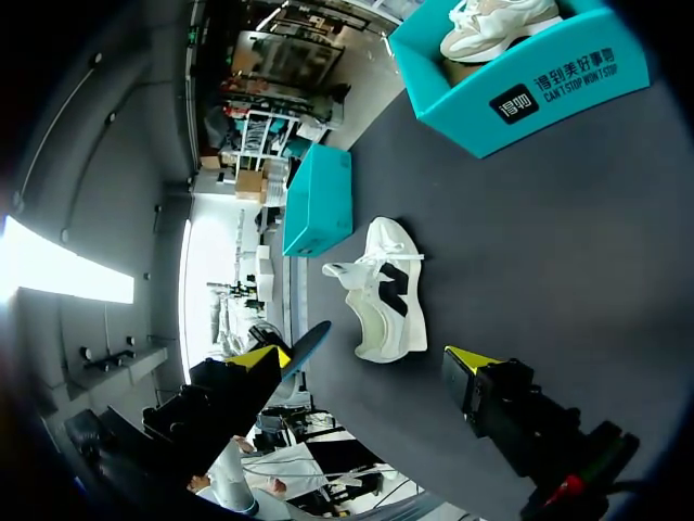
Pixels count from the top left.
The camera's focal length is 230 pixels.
Could you estimate how far the spot at (204, 194) is from the camera? Round it. Answer in a sentence.
It's roughly 4.0 metres from the lens.
Checking: how far is the spot at (271, 424) from my camera right now? Round it. Answer in a sentence.
The depth is 2.0 metres.
Of the spot at (552, 231) and the spot at (344, 343), which has the smaller depth? Answer in a sentence.
The spot at (552, 231) is nearer.
Camera-to-spot at (408, 299) range? Round it. Tell me briefly.
0.4 metres.
Does the spot at (171, 293) lie beyond 8 metres of the camera? Return a boolean.
False
From this vantage point, how far off is the spot at (272, 447)? Round it. Answer in a sentence.
The camera is 3.3 metres from the spot at (272, 447).
